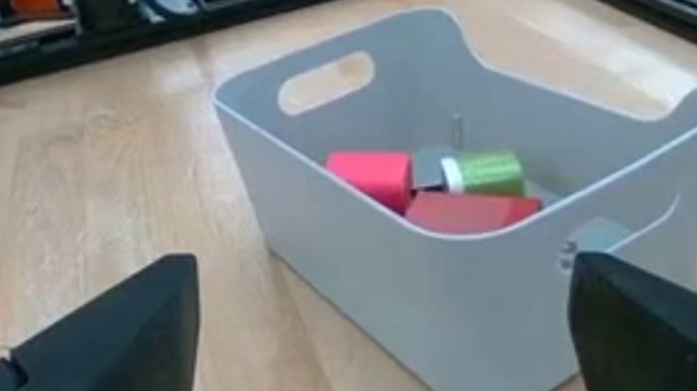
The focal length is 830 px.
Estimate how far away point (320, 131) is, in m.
0.429
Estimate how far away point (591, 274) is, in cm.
9.9
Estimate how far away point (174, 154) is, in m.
0.529
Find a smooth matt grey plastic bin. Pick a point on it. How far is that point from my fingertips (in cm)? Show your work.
Where the fingertips would meet: at (382, 288), depth ~ 10.9 cm
Smooth matt grey plastic bin: at (491, 282), depth ~ 25.2 cm
Forward = object depth - fingertip depth = 25.2 - 10.9 = 14.3 cm
Right of the fingertips ~ 4.7 cm
Down from the fingertips ~ 2.2 cm
Distance = sqrt(forward**2 + right**2 + down**2) = sqrt(14.3**2 + 4.7**2 + 2.2**2) = 15.2 cm
